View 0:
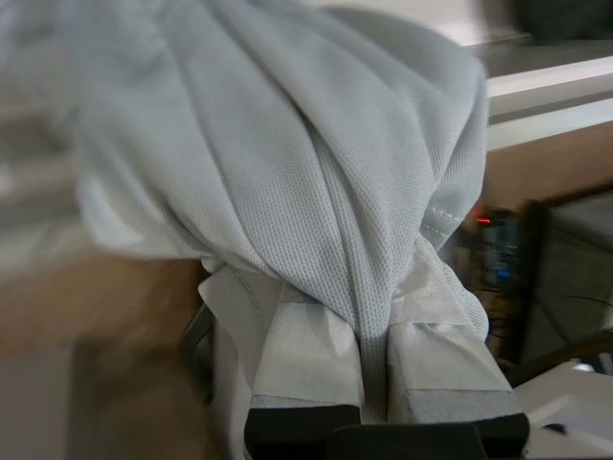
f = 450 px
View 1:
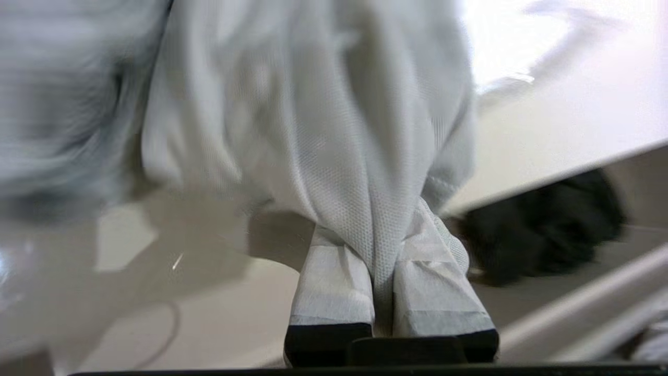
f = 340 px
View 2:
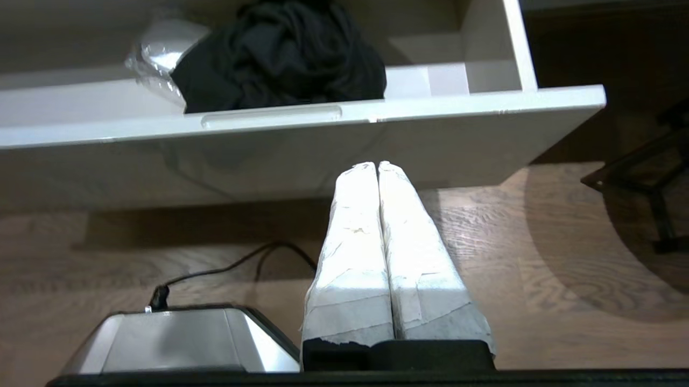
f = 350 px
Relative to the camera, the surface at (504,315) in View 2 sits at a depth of 0.766 m.
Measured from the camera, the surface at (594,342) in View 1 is 0.416 m away.
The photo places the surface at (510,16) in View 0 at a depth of 0.502 m.
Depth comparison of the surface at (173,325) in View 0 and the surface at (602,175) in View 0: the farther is the surface at (602,175) in View 0.
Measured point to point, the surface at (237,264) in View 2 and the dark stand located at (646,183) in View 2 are 1.011 m apart.
